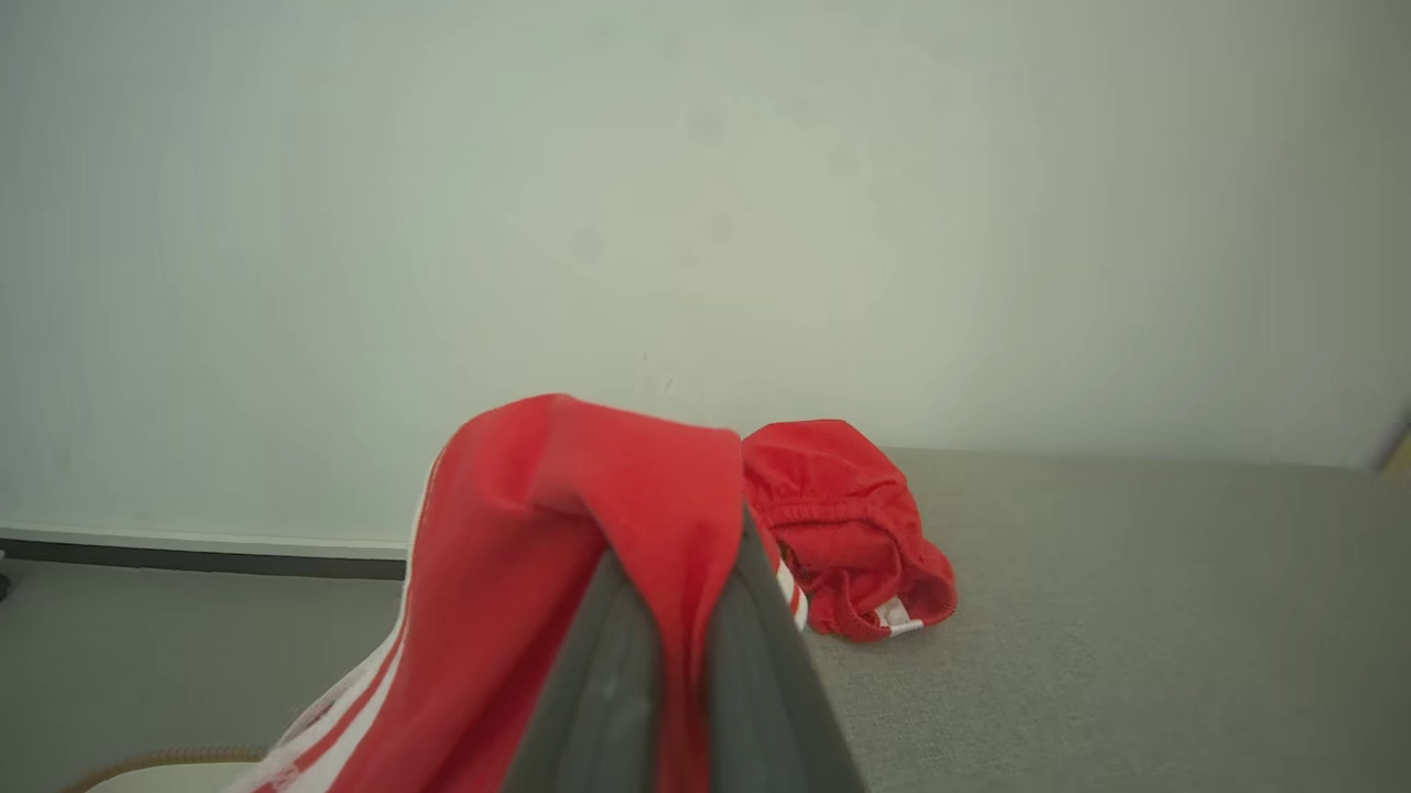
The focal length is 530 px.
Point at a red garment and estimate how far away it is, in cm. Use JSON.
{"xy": [825, 486], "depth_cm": 36.4}
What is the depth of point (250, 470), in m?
0.705
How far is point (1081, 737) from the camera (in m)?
0.287
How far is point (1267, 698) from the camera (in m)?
0.306
